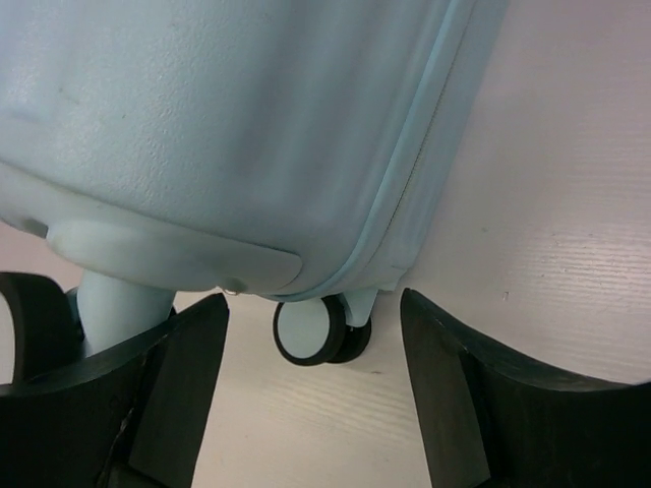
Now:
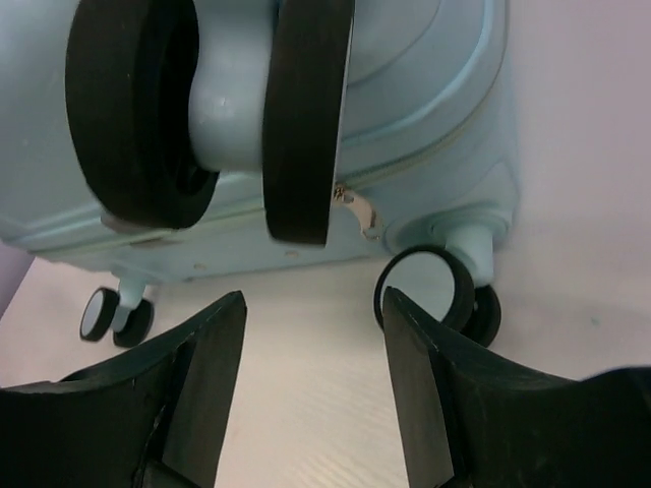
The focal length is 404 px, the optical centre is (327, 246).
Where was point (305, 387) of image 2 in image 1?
hidden
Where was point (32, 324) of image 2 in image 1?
out of view
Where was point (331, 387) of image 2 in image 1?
hidden
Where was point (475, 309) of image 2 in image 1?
moved
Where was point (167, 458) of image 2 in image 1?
on the gripper
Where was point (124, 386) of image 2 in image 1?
on the gripper
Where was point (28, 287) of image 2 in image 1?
out of view
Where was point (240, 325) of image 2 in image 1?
on the gripper
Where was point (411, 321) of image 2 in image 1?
on the gripper
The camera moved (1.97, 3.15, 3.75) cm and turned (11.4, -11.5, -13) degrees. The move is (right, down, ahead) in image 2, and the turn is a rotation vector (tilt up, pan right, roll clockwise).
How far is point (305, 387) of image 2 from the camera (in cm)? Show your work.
Match in image 1: hidden, so can't triangulate
Depth by eye ≈ 27.6 cm
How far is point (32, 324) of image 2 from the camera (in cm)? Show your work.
Match in image 1: out of view, so can't triangulate
Depth by eye ≈ 58.2 cm
